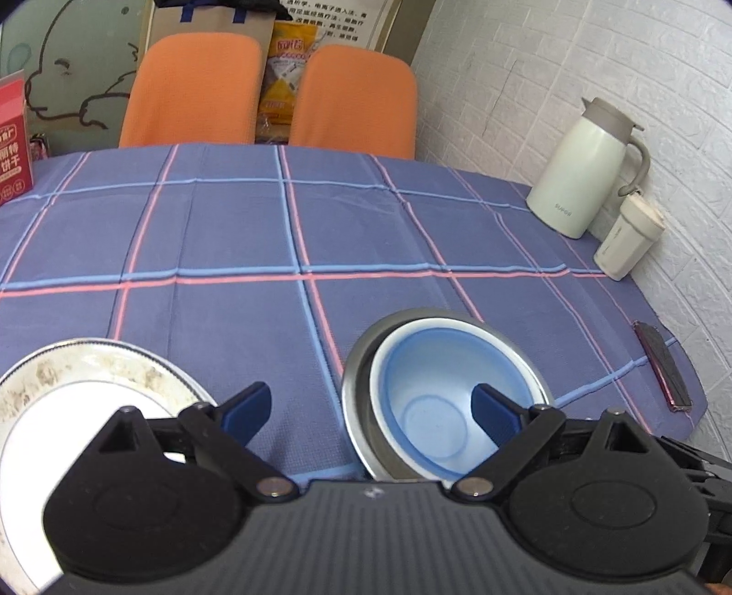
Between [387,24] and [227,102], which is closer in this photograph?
[227,102]

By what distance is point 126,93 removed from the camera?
2.904 ft

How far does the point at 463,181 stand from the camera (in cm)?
56.0

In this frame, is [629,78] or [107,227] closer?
[107,227]

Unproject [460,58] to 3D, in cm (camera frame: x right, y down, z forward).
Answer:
(27.4, -82.3, 90.0)

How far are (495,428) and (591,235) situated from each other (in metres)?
0.65

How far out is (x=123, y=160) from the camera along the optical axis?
1.093ft

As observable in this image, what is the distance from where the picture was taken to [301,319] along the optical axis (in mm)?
253

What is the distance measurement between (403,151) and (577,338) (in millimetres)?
809

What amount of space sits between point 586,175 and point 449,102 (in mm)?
693

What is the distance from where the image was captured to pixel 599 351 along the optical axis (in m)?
0.34

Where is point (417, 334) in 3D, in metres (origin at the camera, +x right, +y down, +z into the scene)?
(0.024, 0.019, 0.213)

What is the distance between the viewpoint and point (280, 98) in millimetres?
1016

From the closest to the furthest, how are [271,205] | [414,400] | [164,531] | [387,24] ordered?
[164,531] → [414,400] → [271,205] → [387,24]

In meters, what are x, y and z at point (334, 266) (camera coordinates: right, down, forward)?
(-0.039, -0.034, 0.306)

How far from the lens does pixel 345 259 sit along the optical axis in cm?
31.6

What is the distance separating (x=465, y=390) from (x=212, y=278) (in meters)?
0.21

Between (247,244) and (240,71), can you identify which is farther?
(240,71)

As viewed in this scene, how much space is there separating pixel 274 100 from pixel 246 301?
1.08m

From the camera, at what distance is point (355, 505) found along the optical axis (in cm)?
5.5

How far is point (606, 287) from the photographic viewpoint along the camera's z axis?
46.4 cm

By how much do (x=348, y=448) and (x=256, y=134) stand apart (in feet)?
3.54

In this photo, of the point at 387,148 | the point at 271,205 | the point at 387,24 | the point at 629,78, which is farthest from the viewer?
the point at 387,24
